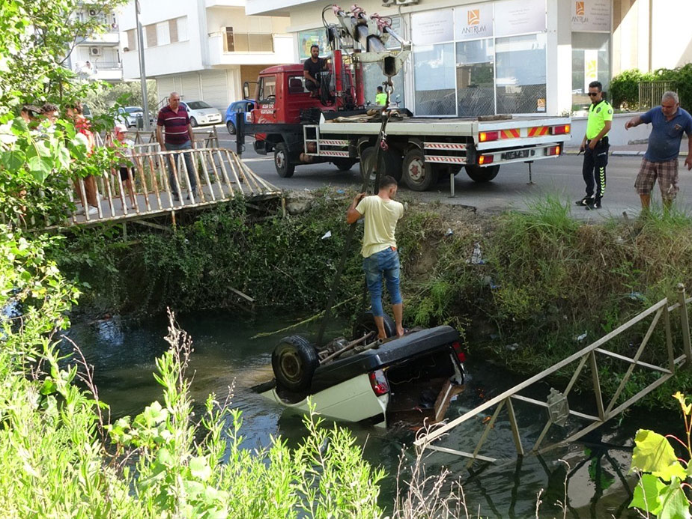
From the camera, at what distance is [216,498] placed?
2813mm

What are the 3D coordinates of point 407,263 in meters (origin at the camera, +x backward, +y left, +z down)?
(-11.20, -0.84, 0.06)

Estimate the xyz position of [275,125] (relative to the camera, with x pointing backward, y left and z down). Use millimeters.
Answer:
(-17094, 1450, -2777)

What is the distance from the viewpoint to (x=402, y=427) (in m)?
7.98

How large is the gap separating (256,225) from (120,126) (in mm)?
7666

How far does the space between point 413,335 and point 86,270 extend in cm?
632

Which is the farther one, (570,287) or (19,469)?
(570,287)

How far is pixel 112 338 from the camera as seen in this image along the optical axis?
1214cm

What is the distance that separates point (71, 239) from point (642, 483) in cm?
1017

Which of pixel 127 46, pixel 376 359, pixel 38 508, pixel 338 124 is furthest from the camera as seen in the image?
pixel 127 46

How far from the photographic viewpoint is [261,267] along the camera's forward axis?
1276 centimetres

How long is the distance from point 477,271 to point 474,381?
1560 mm

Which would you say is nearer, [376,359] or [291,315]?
[376,359]

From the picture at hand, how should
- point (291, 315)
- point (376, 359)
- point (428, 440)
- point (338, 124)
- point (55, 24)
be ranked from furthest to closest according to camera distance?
point (338, 124)
point (291, 315)
point (55, 24)
point (376, 359)
point (428, 440)

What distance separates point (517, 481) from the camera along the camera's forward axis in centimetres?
702

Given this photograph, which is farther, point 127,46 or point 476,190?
point 127,46

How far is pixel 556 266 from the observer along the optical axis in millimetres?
9445

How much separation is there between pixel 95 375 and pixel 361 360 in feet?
14.7

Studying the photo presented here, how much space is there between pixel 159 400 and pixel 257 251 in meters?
3.78

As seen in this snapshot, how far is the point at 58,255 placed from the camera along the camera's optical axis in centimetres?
970

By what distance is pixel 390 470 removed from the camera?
7.29 meters

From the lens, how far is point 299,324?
38.3 ft

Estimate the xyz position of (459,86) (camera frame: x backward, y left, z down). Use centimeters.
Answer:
(-2692, -371, -566)
